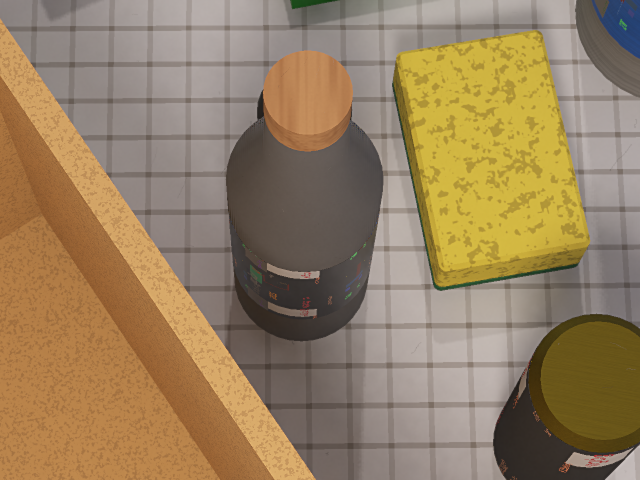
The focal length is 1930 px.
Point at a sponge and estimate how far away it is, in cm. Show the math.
Position in the image: (489, 160)
Edge pixels: (466, 41), (514, 277)
Span in pixels = √((514 − 466)² + (277 − 41)²) = 241 px
Real span ≈ 10.7 cm
Depth = focal length × real span ÷ span in pixels = 1930 × 10.7 ÷ 241 = 85.7 cm
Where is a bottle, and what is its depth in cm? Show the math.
Position in the image: (303, 202)
Edge pixels: (227, 195), (381, 195)
Span in pixels = 381 − 227 = 154 px
Real span ≈ 5.8 cm
Depth = focal length × real span ÷ span in pixels = 1930 × 5.8 ÷ 154 = 72.7 cm
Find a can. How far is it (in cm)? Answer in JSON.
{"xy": [574, 404], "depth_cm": 71.5}
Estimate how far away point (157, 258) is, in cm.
63.8
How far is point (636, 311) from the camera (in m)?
0.864
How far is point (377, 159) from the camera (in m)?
0.731
